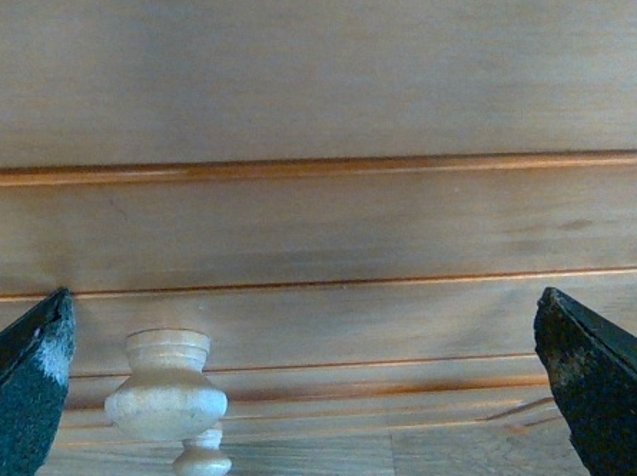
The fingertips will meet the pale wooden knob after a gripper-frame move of 2.4 centimeters left, 2.6 centimeters down and 0.1 centimeters back.
